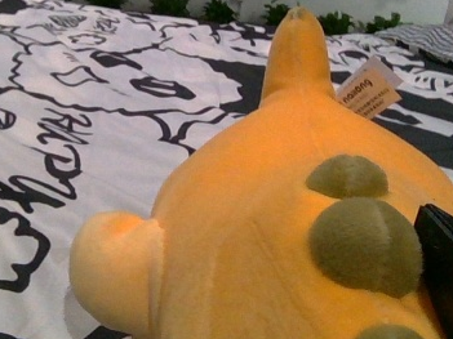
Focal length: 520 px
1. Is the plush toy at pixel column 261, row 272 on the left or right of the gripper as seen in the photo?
Easy: right.
